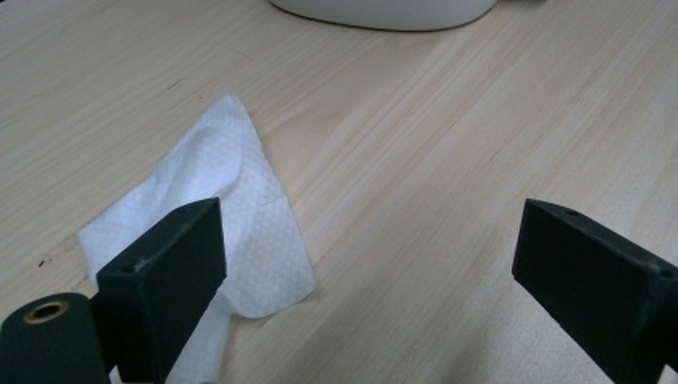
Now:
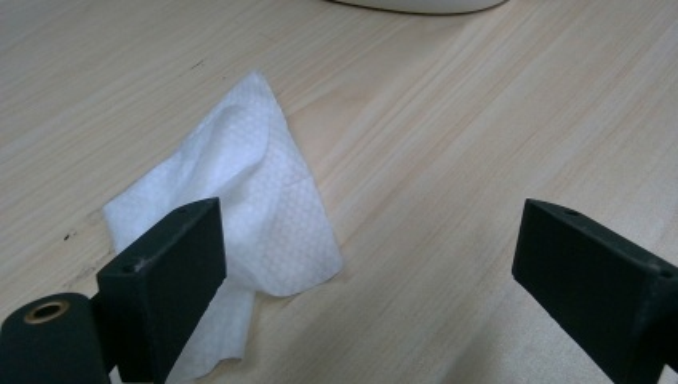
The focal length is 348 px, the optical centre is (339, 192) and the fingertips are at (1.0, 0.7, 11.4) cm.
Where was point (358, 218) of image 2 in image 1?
[332, 236]
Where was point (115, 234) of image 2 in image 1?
[90, 260]
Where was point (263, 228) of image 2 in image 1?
[237, 249]
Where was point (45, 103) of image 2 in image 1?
[21, 125]
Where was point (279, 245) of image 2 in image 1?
[254, 266]
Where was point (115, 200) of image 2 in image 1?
[90, 225]
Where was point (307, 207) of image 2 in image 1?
[282, 227]
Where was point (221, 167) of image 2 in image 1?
[195, 189]
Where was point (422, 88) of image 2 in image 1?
[395, 104]
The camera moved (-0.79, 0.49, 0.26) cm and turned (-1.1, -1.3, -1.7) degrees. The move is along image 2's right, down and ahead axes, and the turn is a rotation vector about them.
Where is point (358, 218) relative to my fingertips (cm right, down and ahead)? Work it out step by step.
Match in image 1: (332, 236)
Lens distortion: small
With the camera's turn undone = (332, 236) rotated by (1.1, 1.3, 1.7) degrees = (339, 229)
Shift in x = 339 - 358 = -19 px
Pixels from centre = 339 - 339 = 0 px
Depth = (focal length × move right - pixels from centre × move ahead) / shift = (348 × (-0.79) - 0 × 0.26) / (-19) = (-274.92 - 0) / (-19) = -274.92 / (-19) = 14.5 cm
Right of the camera = (x - centre x) × depth / focal length = (358 - 339) × 14.5 / 348 = 0.8 cm
Down from the camera = (y - centre y) × depth / focal length = (218 - 192) × 14.5 / 348 = 1.1 cm
Offset = (right, down, depth) - fingertips = (0.8, 1.1, 14.5) - (1.0, 0.7, 11.4) = (-0.2, 0.4, 3.1) cm
If I closed now, would that point be between the fingertips? no
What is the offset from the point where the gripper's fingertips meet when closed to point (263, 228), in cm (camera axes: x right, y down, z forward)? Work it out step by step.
Match in image 1: (237, 249)
Lens distortion: small
With the camera's turn undone = (237, 249) rotated by (1.1, 1.3, 1.7) degrees = (244, 239)
Shift in x = 244 - 263 = -19 px
Pixels from centre = 244 - 339 = -95 px
Depth = (focal length × move right - pixels from centre × move ahead) / shift = (348 × (-0.79) - (-95) × 0.26) / (-19) = (-274.92 - (-24.7)) / (-19) = -250.22 / (-19) = 13.2 cm
Right of the camera = (x - centre x) × depth / focal length = (263 - 339) × 13.2 / 348 = -2.9 cm
Down from the camera = (y - centre y) × depth / focal length = (228 - 192) × 13.2 / 348 = 1.4 cm
Offset = (right, down, depth) - fingertips = (-2.9, 1.4, 13.2) - (1.0, 0.7, 11.4) = (-3.9, 0.7, 1.8) cm
If I closed now, would that point be between the fingertips? no
